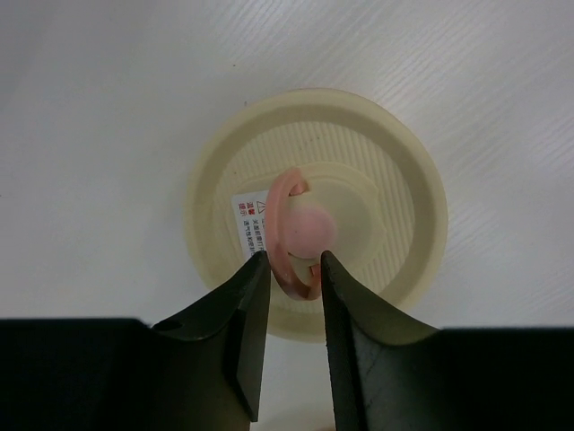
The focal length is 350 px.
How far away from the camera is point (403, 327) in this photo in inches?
2.86

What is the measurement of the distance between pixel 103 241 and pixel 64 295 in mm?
63

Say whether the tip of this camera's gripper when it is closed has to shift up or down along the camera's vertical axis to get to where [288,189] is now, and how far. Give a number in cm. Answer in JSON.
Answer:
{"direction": "up", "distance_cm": 3.0}

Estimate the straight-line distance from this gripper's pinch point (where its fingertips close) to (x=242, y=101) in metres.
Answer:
0.102

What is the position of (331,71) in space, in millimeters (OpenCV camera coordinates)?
(21, -78, 188)

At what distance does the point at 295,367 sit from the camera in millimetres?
256

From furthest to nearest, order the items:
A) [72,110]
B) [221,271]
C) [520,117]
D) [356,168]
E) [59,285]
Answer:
[59,285]
[72,110]
[520,117]
[221,271]
[356,168]

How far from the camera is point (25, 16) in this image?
199 millimetres

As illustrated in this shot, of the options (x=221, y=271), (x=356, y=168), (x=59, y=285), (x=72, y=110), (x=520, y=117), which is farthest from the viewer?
(x=59, y=285)

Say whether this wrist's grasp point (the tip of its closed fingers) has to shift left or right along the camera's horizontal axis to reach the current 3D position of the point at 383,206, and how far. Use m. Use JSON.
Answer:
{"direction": "right", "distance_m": 0.037}

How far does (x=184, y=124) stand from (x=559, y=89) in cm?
20.3

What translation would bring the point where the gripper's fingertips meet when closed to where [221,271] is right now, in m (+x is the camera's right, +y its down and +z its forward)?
(-0.034, 0.007, 0.013)

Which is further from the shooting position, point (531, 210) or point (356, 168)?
point (531, 210)

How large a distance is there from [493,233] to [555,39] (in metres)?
0.103

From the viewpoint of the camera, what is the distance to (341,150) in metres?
0.142

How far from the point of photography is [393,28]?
178 millimetres

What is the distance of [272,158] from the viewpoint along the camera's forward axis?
14.6cm

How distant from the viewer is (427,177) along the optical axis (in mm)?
136

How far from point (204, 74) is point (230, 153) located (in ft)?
0.255

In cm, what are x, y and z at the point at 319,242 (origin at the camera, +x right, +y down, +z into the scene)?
(1.2, 1.1, 14.8)

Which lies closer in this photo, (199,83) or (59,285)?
(199,83)

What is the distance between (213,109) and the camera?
20.3 centimetres

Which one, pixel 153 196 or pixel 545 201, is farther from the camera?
pixel 153 196

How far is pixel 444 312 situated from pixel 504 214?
0.072 metres

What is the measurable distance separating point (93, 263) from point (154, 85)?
0.441ft

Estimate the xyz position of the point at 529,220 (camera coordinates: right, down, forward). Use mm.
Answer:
(137, 3, 200)

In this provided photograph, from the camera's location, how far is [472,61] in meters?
0.178
